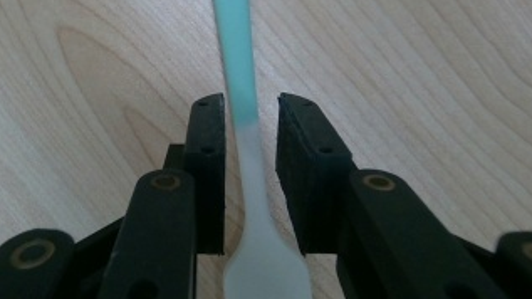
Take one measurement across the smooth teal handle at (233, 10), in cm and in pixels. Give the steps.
True size ≈ 1.3 cm
Edge pixels: (214, 13), (249, 8)
Apparent size = √((249 - 214)² + (13 - 8)²) = 35 px
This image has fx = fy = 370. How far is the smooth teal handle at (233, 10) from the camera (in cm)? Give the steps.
Distance = focal length · true size / apparent size = 370 · 1.3 / 35 = 13.7 cm
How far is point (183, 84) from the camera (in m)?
0.138
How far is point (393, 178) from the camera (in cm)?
7.1
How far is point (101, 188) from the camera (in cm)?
13.5
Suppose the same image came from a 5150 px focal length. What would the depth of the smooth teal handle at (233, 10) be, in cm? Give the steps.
Distance = focal length · true size / apparent size = 5150 · 1.3 / 35 = 191.3 cm
